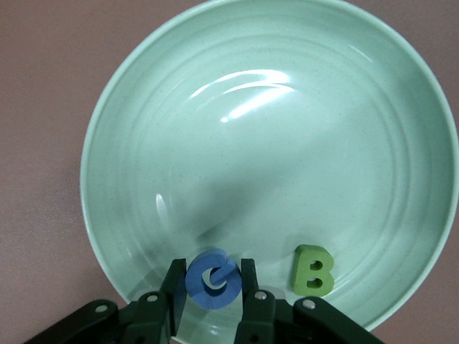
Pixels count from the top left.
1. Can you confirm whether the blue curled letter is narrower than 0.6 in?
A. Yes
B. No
B
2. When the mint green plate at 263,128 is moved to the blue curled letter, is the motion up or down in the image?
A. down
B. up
A
